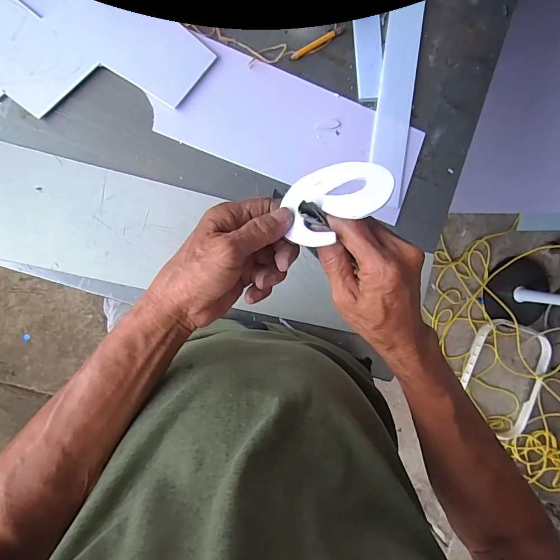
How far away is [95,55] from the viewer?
44.3 cm

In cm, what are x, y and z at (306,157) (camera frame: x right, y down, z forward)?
(3.6, -17.0, 49.6)

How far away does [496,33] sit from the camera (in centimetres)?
53.0

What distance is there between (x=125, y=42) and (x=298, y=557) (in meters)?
0.550

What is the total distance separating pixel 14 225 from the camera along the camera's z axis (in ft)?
1.446

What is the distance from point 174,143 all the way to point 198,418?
35.8cm

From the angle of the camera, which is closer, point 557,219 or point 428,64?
point 428,64

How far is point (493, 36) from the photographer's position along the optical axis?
529mm

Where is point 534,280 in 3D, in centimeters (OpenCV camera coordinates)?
(99.2, 0.3, 139.8)

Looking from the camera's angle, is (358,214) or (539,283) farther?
(539,283)

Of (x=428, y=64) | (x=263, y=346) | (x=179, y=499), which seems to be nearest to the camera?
(x=179, y=499)

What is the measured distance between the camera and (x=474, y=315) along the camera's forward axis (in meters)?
1.412

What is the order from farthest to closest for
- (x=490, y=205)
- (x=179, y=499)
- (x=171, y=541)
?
(x=490, y=205)
(x=179, y=499)
(x=171, y=541)

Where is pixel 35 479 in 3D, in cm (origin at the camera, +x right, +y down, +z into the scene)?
(-16.9, 13.8, 24.8)

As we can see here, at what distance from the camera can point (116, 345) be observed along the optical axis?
0.876ft

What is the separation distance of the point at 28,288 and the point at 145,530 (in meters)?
1.204

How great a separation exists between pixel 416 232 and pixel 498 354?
1158 millimetres

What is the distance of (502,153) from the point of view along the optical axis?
152.1cm

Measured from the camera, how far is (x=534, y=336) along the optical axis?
4.701ft

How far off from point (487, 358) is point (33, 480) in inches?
60.82

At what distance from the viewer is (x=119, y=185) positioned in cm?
46.0

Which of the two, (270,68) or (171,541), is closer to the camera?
(171,541)

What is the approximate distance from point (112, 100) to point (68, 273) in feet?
0.743
